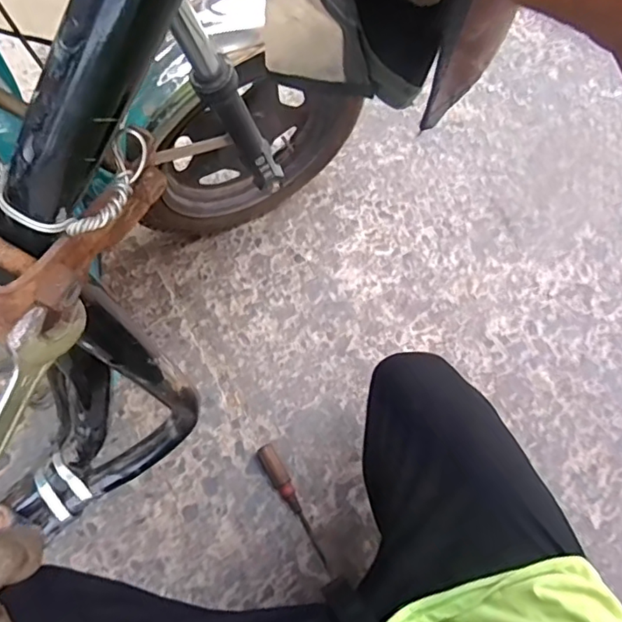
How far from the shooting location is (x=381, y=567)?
624 millimetres

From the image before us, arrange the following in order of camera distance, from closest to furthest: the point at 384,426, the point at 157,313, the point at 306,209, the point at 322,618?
the point at 322,618, the point at 384,426, the point at 157,313, the point at 306,209

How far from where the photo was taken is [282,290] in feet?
3.245

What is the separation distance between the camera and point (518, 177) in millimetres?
1153

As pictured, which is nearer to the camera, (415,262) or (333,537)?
(333,537)

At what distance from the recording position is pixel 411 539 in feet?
2.057

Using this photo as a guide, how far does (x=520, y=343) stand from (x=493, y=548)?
48.5 cm

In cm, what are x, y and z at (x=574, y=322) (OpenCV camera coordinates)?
(46.8, 1.6, 103.1)

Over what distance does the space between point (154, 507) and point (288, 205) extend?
0.576 metres

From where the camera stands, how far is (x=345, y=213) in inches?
42.06

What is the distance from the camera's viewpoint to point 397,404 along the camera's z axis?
69.9 centimetres

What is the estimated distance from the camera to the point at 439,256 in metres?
1.053

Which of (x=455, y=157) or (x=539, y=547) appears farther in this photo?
(x=455, y=157)

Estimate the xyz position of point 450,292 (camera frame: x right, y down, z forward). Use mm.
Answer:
(251, -37, 1026)

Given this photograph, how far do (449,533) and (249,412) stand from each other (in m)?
0.383

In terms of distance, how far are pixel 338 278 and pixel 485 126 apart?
19.77 inches

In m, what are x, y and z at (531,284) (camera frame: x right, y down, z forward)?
(0.403, -0.052, 1.051)

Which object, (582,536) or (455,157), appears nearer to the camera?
(582,536)

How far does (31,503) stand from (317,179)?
76.0 cm

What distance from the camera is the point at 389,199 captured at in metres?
1.090

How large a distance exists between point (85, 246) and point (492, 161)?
1077 mm

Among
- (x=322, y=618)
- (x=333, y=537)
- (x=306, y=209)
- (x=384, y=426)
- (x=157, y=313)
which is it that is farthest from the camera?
(x=306, y=209)

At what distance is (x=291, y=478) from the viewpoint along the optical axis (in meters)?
0.867
